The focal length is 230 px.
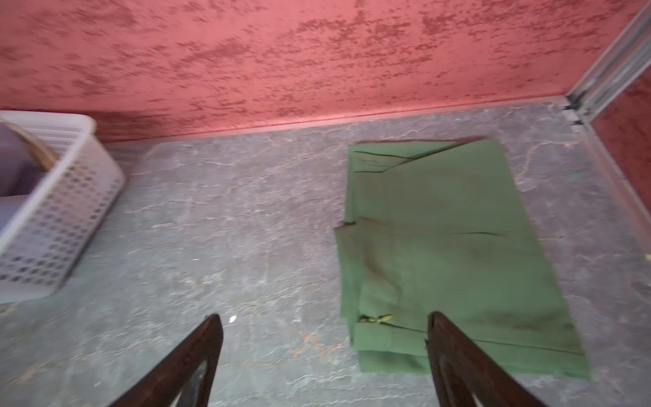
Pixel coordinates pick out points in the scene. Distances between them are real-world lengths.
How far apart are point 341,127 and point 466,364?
0.351m

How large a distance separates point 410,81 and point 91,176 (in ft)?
1.624

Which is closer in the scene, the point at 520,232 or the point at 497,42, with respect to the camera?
the point at 520,232

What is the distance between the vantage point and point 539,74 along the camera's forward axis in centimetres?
33.6

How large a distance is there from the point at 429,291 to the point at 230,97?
393 mm

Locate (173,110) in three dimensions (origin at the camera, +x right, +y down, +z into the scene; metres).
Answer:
(-0.268, -0.149, 0.413)

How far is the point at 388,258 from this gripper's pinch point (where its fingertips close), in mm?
170

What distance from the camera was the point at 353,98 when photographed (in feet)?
1.244

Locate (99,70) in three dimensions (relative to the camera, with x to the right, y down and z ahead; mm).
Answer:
(-341, -183, 349)

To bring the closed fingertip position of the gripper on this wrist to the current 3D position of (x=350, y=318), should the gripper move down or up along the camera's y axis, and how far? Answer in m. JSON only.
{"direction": "down", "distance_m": 0.071}

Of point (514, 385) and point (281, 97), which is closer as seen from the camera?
point (514, 385)

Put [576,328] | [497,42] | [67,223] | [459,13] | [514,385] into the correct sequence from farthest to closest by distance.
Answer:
1. [67,223]
2. [497,42]
3. [459,13]
4. [576,328]
5. [514,385]

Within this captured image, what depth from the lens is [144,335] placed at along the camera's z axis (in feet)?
0.941

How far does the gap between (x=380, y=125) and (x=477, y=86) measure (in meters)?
0.157

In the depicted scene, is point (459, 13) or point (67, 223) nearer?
point (459, 13)

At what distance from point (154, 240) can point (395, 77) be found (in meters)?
0.432

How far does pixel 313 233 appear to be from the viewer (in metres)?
0.310

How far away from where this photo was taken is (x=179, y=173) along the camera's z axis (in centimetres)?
40.0

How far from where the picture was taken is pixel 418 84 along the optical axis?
355mm

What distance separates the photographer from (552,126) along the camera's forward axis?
318mm

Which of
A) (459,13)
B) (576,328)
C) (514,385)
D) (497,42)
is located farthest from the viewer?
(497,42)

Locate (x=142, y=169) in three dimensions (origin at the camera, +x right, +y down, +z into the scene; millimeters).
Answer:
(-328, -51, 419)

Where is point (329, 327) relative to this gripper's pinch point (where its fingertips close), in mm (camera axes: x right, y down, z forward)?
(8, 84, 162)

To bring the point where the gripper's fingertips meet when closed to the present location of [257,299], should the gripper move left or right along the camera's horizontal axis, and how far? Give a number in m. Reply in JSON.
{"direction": "left", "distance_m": 0.080}

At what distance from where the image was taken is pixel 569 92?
36.1 centimetres

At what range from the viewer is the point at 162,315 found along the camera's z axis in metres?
0.294

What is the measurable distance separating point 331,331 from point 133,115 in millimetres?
494
